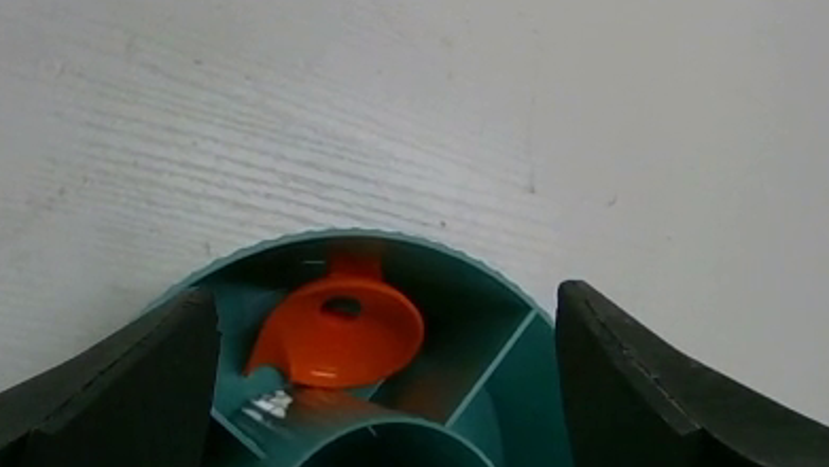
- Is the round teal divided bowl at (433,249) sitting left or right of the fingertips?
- Right.
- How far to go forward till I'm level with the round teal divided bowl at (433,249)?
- Around 4.7 cm.
